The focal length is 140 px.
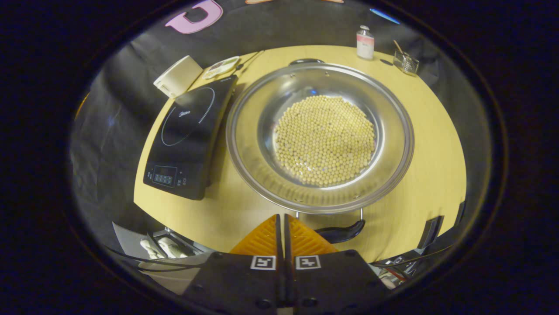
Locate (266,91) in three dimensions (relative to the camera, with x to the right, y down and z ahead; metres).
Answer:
(-0.023, -0.137, 0.217)

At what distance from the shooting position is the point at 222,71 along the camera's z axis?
0.384 metres

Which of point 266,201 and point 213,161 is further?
point 213,161

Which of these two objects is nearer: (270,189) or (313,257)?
(313,257)

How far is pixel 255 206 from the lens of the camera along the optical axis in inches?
8.15

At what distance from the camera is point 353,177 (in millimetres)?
185

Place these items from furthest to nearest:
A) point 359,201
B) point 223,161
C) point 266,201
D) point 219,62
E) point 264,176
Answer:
point 219,62, point 223,161, point 266,201, point 264,176, point 359,201

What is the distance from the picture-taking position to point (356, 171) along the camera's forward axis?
18.8 centimetres

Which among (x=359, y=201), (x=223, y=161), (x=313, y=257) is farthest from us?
(x=223, y=161)

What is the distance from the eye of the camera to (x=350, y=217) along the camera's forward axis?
17.3cm

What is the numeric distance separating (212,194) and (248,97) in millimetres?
203

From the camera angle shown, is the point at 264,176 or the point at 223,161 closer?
the point at 264,176

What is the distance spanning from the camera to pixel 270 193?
15.2cm

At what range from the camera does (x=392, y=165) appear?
14.6cm

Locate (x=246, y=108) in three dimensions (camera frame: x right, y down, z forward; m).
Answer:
(-0.054, -0.096, 0.206)

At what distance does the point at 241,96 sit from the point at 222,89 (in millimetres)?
119

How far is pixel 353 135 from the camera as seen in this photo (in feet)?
0.680

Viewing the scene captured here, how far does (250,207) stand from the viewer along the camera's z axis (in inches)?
8.20

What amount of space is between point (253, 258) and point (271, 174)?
13.6 cm

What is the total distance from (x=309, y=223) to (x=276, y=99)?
9.47 inches

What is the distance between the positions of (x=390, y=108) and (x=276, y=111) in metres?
0.202

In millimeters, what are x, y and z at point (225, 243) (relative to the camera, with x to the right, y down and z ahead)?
(-96, 165, 192)

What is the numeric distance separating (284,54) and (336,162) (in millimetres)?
497
